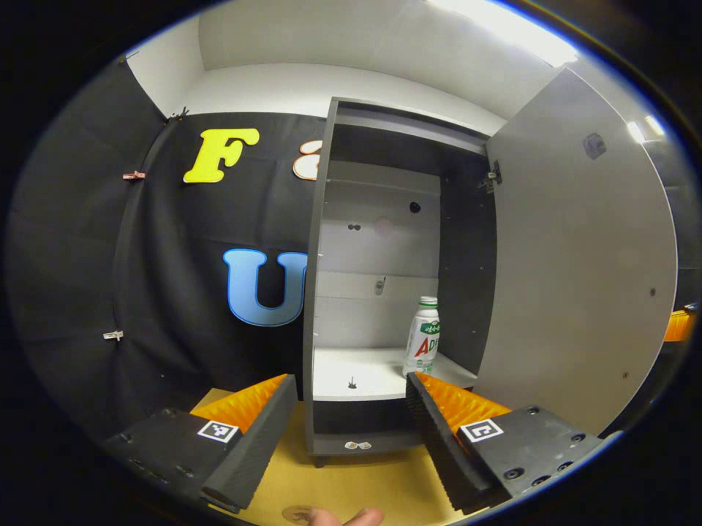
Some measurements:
the spot at pixel (480,352) camera depth ... 446 mm
the spot at pixel (387,228) depth (from camera) ... 696 mm
range offset the spot at pixel (211,375) behind the spot at pixel (436,375) ... 271 mm
the spot at pixel (491,372) depth ... 379 mm
the spot at pixel (407,128) camera range ... 416 mm
